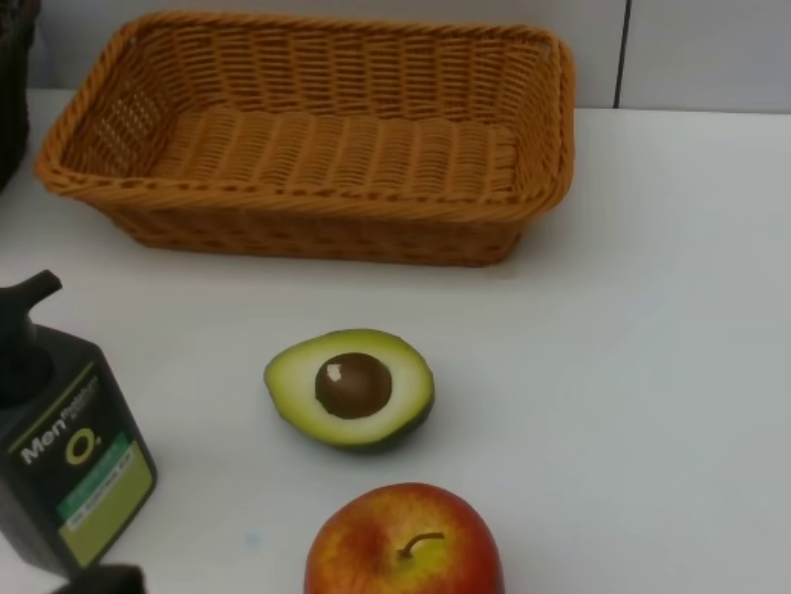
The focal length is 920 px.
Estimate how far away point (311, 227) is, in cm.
51.7
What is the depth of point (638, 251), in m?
0.567
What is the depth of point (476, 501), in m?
0.443
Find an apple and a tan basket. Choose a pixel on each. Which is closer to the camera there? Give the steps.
Apple: pixel (403, 590), depth ≈ 33.4 cm
Tan basket: pixel (219, 130), depth ≈ 62.2 cm
Depths: 33.4 < 62.2
Closer to the camera: apple
